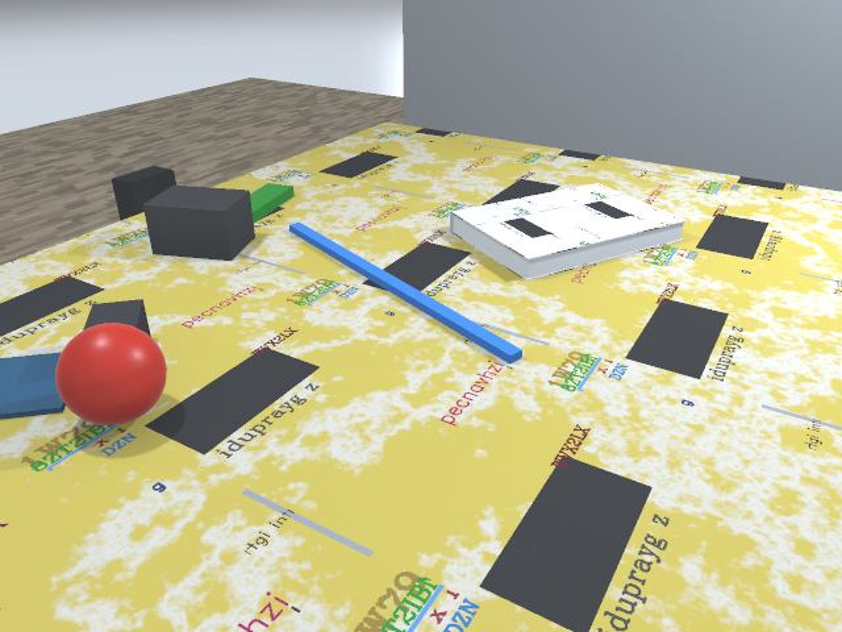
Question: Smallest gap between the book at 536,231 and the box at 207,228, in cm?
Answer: 17.9 centimetres

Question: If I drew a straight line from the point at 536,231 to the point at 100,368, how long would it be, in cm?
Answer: 36.9 centimetres

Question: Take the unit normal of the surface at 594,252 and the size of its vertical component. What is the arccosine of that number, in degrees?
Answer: 89°

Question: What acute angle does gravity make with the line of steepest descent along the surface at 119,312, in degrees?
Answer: 90°

